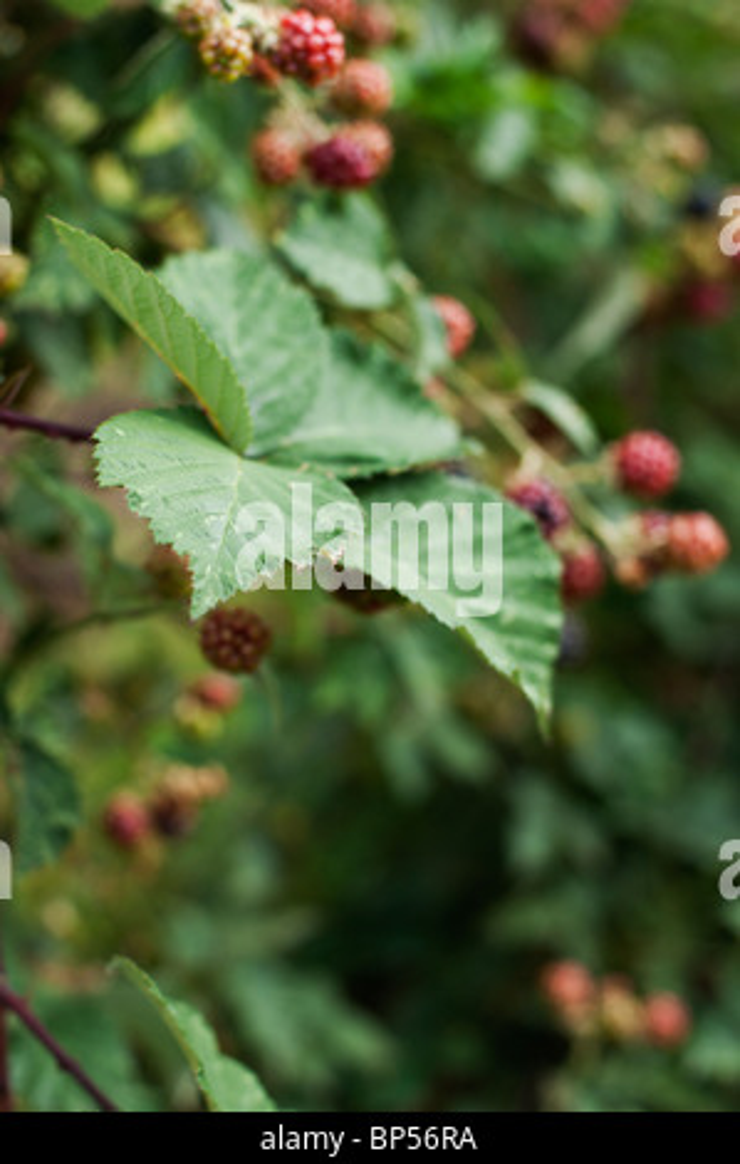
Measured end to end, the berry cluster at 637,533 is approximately 5 centimetres.
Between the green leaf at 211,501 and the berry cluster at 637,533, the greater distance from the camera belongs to the berry cluster.
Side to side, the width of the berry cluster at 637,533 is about 4 centimetres.
